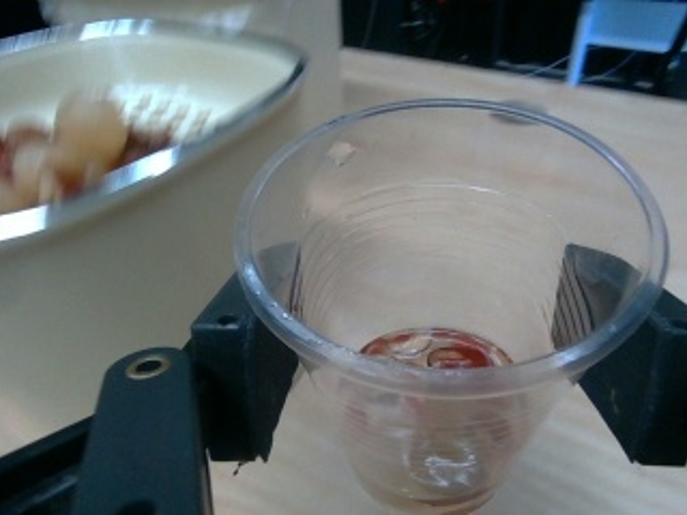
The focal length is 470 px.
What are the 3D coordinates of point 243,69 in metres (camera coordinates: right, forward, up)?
(-0.041, 0.200, 0.079)

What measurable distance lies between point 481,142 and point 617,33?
188.5cm

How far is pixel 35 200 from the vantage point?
0.148 meters

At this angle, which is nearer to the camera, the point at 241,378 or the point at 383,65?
the point at 241,378

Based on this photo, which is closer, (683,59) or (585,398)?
(585,398)

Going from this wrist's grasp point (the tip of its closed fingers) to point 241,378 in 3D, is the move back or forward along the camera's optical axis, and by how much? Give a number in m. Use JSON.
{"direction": "back", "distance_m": 0.038}

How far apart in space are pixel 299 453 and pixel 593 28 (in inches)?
74.13

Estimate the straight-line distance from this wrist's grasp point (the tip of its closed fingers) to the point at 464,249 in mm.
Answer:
28

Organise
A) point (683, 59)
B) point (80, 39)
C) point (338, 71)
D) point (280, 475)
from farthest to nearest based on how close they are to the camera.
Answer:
point (683, 59) → point (338, 71) → point (80, 39) → point (280, 475)

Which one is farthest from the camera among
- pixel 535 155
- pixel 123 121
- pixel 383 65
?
pixel 383 65

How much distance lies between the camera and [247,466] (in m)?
0.193

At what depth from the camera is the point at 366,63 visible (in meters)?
0.533

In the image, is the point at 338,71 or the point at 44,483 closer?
the point at 44,483

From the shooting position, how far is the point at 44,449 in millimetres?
65

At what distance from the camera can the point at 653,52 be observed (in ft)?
5.368

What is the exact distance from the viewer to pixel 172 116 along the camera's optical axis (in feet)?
0.685

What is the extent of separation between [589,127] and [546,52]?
1.895 m

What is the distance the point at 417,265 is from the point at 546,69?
7.106ft

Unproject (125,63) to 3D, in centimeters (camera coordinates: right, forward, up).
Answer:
(-9.8, 22.0, 8.8)

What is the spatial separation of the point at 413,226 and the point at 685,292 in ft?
0.648

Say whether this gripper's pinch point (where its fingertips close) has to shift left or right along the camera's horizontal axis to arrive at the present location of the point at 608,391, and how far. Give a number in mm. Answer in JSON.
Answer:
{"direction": "right", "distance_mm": 28}

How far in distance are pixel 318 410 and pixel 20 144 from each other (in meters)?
0.148

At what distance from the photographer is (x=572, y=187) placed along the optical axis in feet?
0.294

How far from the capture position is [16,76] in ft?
0.680

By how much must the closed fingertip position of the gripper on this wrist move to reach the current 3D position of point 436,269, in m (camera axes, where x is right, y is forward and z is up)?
(0.011, 0.032, 0.003)

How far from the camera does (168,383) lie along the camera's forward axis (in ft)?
0.217

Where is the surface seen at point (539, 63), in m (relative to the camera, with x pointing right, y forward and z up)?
(0.875, 1.998, 0.865)
